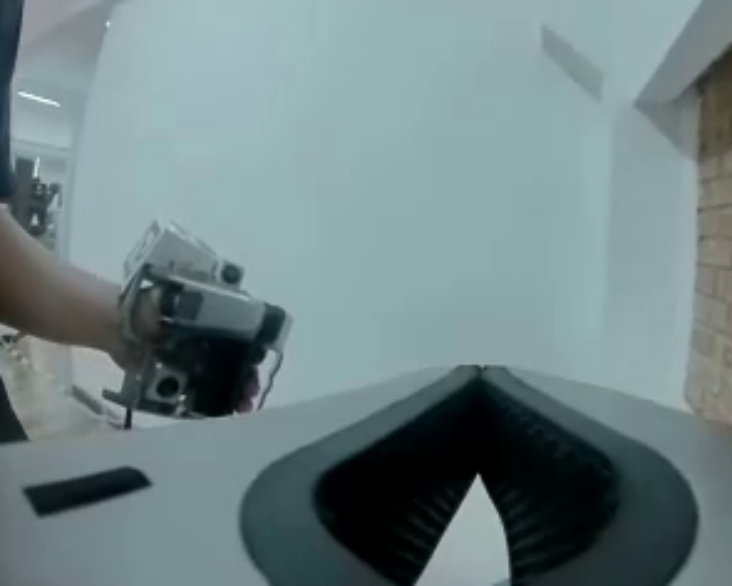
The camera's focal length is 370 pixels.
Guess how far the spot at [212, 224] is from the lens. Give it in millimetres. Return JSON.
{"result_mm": 1356}
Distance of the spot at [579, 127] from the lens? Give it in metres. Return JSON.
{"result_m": 0.785}
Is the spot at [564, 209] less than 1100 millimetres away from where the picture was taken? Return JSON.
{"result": true}
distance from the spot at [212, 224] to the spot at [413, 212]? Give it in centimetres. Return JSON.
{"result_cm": 75.1}
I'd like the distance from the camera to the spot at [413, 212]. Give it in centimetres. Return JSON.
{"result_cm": 102.5}
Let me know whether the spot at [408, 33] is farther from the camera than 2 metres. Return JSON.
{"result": false}
